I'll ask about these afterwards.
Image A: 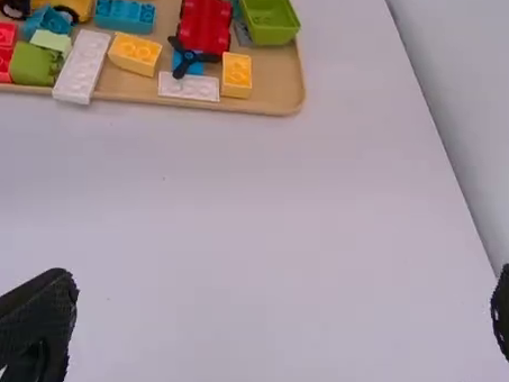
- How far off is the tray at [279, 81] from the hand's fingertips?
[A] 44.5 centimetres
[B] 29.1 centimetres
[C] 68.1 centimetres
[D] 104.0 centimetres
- A
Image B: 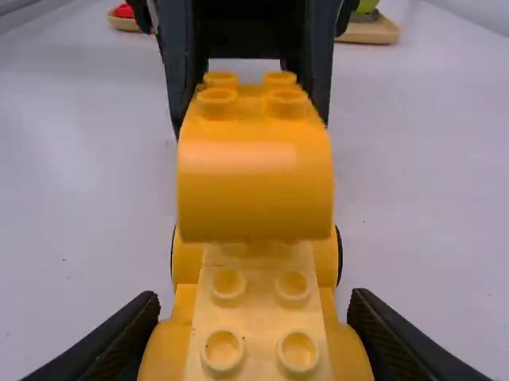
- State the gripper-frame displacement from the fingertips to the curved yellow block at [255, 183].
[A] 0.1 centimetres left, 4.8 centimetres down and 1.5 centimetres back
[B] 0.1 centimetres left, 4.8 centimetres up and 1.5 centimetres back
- B
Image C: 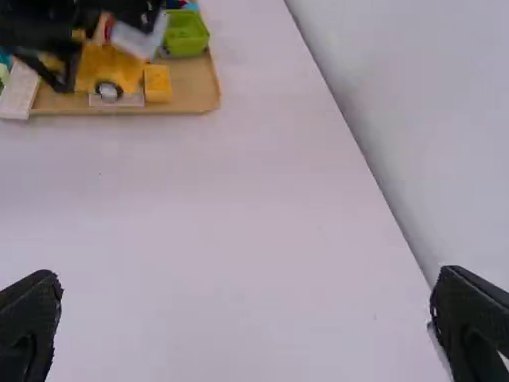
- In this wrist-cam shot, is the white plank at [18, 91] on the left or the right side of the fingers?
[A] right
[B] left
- B
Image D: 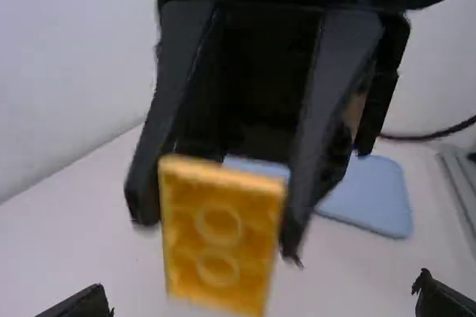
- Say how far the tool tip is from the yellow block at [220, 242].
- 3.0 centimetres
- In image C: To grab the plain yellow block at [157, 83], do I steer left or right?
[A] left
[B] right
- A
